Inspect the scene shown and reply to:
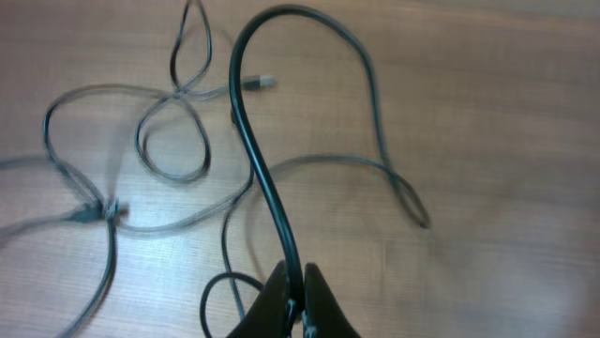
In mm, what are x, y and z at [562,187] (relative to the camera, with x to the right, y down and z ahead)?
(244, 16, 280)

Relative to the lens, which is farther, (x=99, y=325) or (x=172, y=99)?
(x=172, y=99)

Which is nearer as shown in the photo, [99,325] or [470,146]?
[99,325]

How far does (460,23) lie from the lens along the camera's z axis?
1.155ft

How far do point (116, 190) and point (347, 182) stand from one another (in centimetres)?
20.9

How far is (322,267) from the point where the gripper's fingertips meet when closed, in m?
0.16

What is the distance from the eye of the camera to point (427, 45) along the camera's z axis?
0.34m

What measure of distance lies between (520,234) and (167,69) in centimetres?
37.6

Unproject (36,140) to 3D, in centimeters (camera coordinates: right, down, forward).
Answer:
(-25.4, -2.8, 28.9)

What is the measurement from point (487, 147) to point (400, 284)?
0.523 ft

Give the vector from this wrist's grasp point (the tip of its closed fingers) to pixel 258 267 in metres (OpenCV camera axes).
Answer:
(-0.034, 0.046, 0.156)

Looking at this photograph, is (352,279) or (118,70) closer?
(352,279)

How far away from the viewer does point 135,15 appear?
0.35 meters

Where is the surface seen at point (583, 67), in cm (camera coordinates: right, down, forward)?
(31.2, -11.3, 33.2)

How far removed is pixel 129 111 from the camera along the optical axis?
0.992ft

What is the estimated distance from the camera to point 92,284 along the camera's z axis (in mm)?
244

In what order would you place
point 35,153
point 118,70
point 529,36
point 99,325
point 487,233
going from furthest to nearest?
1. point 529,36
2. point 118,70
3. point 35,153
4. point 487,233
5. point 99,325

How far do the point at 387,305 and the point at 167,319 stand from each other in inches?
6.84

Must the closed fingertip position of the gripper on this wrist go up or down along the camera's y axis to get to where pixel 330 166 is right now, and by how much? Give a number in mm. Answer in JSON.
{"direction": "up", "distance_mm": 37}

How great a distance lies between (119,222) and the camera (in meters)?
0.26

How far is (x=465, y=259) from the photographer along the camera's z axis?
0.838 ft

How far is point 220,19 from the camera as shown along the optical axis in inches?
13.71

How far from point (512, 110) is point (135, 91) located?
0.39 meters

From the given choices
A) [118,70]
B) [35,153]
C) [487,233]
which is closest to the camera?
[487,233]

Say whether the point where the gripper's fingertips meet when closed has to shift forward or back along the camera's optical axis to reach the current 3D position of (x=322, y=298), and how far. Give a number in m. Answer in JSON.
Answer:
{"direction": "back", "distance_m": 0.027}

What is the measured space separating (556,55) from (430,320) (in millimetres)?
323

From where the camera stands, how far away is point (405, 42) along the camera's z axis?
1.116ft
